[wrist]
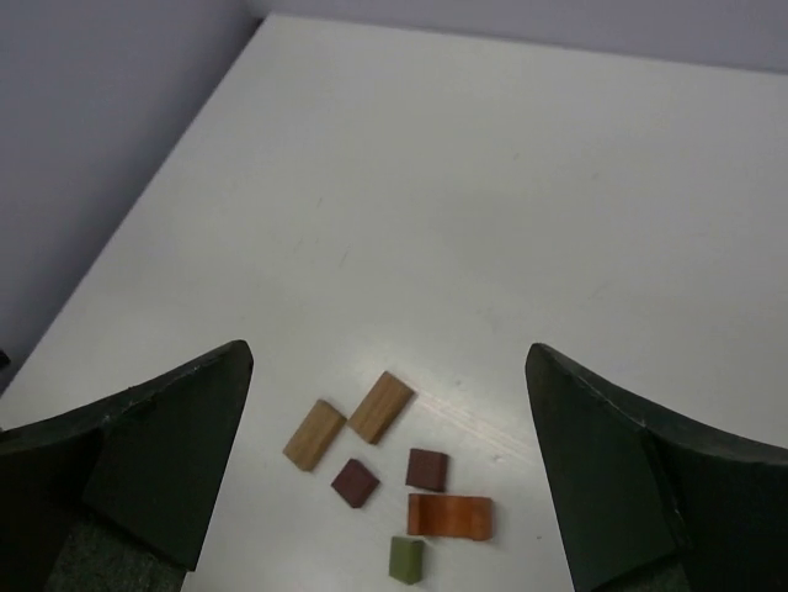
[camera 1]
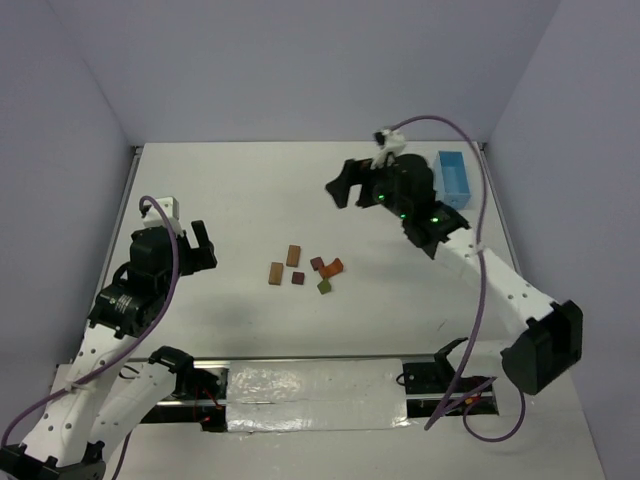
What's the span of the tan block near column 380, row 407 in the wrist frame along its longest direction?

About 0.060 m

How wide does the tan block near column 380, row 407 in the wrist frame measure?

About 0.033 m

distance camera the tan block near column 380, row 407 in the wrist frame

About 0.423 m

